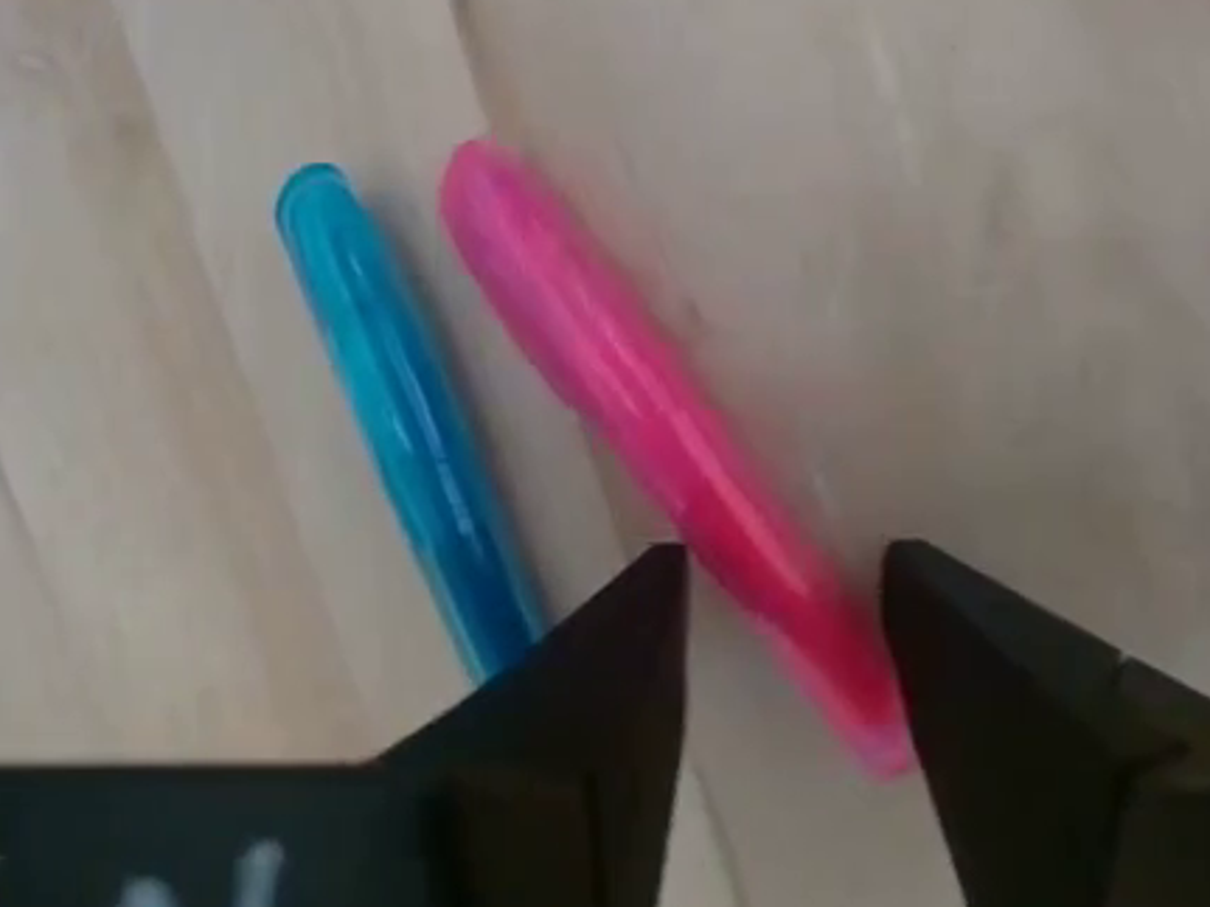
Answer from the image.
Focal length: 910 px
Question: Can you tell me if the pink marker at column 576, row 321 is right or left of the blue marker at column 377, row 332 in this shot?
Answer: right

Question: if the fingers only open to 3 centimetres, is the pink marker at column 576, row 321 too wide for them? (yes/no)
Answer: no

